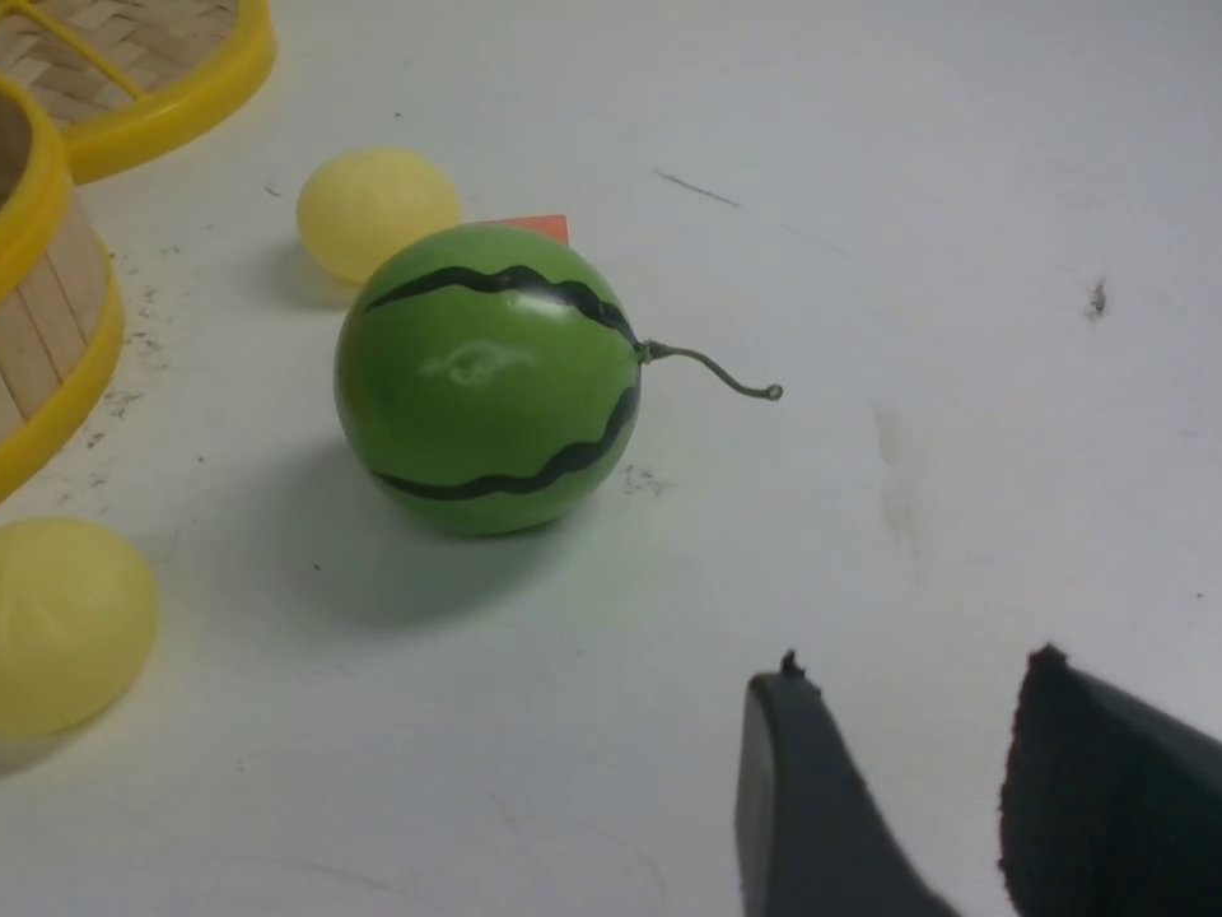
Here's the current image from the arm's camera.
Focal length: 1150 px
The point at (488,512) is 2.3 centimeters above the table.
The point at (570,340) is 6.3 centimeters above the table.
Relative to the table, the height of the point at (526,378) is 5.9 centimeters.
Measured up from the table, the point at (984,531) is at 0.0 centimeters.
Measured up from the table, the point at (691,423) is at 0.0 centimeters.
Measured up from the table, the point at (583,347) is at 6.0 centimeters.
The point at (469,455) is 4.5 centimeters above the table.
